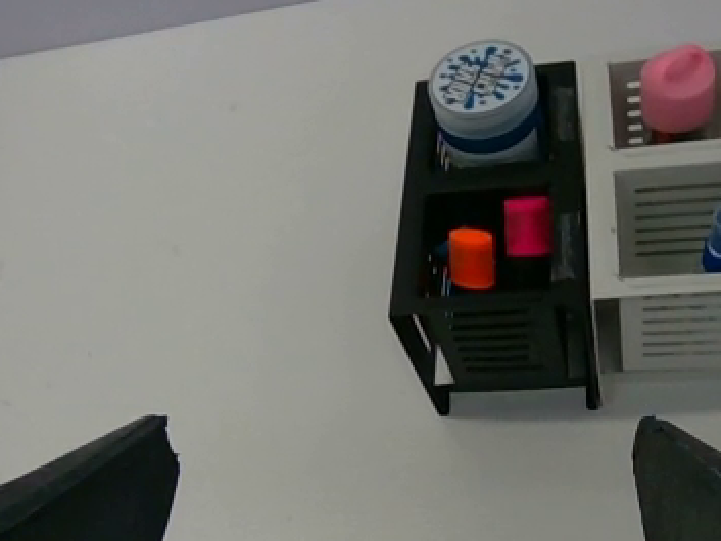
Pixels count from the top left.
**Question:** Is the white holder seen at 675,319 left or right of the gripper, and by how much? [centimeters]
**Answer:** right: 13.5

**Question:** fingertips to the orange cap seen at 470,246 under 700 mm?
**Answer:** yep

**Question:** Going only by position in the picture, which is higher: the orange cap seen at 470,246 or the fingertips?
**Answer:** the orange cap seen at 470,246

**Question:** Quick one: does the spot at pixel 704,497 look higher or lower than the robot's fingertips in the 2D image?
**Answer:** lower

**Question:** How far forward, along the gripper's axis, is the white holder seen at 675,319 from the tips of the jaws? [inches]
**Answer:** 8.0

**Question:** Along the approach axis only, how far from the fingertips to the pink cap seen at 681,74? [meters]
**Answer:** 0.324

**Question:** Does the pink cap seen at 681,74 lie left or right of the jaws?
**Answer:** right

